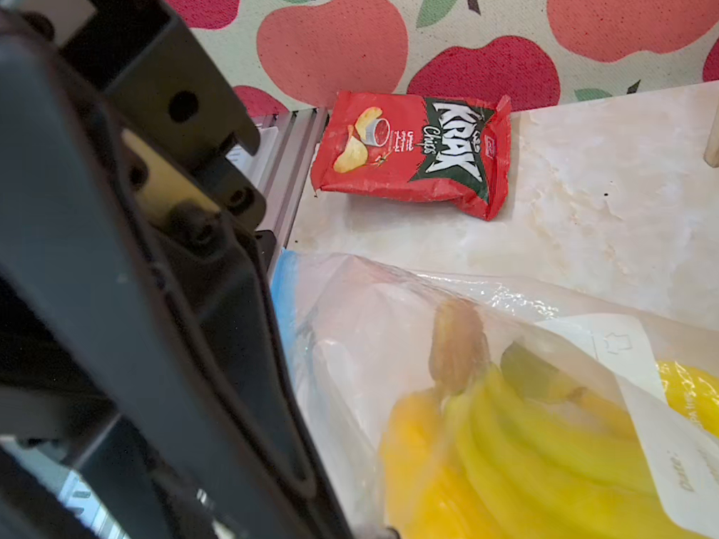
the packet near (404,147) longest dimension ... 0.190 m
